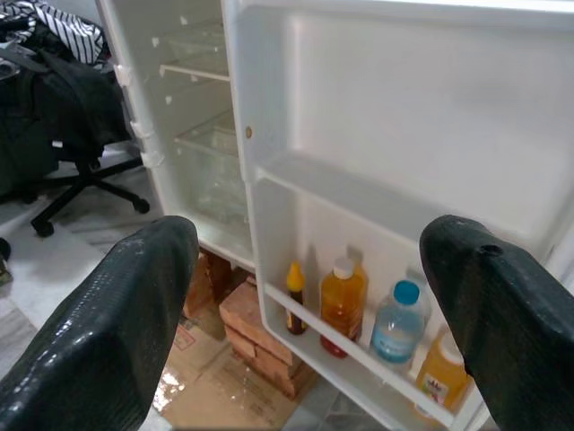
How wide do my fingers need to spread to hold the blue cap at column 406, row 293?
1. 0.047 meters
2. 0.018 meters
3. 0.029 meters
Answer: 3
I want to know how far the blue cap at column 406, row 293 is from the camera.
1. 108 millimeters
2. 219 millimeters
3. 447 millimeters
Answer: 3
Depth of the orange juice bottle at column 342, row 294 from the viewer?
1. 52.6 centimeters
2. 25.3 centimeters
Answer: 1
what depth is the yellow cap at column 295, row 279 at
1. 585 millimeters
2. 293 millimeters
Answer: 1
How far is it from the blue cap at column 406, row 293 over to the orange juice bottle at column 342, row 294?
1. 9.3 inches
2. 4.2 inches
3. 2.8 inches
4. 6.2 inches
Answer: 2
